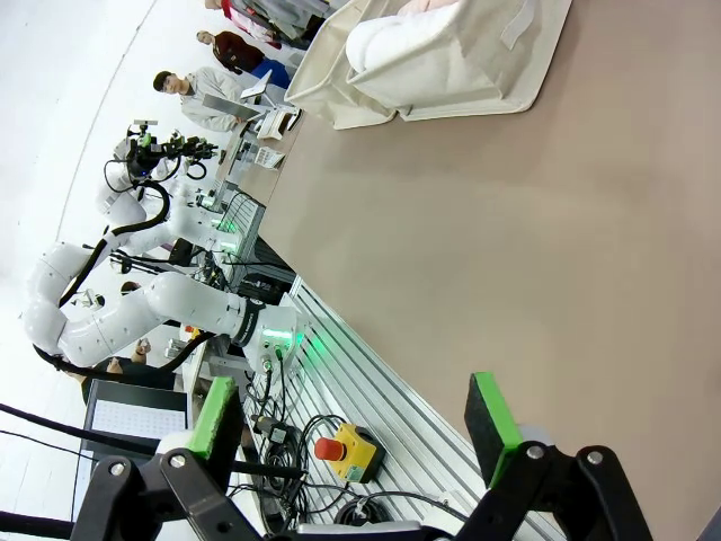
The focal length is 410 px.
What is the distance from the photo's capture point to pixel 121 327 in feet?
2.658

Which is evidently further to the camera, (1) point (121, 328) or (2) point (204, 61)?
(2) point (204, 61)

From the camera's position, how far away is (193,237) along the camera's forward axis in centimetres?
200.7

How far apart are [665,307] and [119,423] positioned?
132.4 cm

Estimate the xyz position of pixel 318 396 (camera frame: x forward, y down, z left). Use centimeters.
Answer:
(87.3, 25.8, 9.6)

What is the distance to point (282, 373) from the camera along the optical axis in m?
1.000

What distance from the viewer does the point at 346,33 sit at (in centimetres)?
76.3

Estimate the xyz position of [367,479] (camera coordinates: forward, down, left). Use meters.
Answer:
(0.643, 0.344, -0.010)

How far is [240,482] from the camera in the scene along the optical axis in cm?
100.3

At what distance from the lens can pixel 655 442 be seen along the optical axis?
0.667 feet

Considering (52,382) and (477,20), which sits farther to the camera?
(52,382)

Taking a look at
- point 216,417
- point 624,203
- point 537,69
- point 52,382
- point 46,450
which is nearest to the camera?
point 216,417

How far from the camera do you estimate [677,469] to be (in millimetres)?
182

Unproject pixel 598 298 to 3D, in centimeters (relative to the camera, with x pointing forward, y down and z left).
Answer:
(27.7, 1.5, -18.1)

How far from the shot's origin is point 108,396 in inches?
44.12

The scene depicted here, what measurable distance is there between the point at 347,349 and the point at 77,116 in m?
5.323

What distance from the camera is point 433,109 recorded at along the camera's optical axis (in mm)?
530

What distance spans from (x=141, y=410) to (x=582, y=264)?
1303 millimetres

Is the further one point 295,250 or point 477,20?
point 295,250

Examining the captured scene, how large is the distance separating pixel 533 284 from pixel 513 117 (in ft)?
0.657

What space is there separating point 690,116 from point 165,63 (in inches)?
231.39

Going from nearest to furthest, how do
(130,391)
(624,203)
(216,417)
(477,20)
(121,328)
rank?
(216,417)
(624,203)
(477,20)
(121,328)
(130,391)
